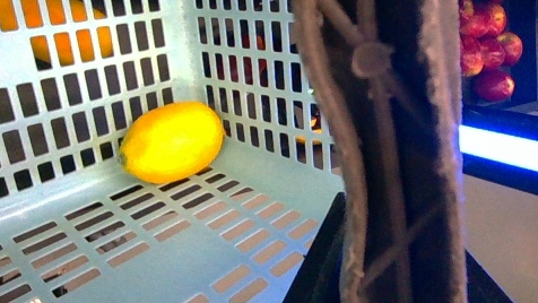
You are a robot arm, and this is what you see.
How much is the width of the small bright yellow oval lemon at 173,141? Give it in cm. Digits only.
7.6

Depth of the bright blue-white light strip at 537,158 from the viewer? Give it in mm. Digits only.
289

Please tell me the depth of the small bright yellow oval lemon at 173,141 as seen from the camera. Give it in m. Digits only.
0.326

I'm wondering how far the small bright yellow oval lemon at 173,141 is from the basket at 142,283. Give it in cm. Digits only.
10.7

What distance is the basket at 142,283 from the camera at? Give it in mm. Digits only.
248

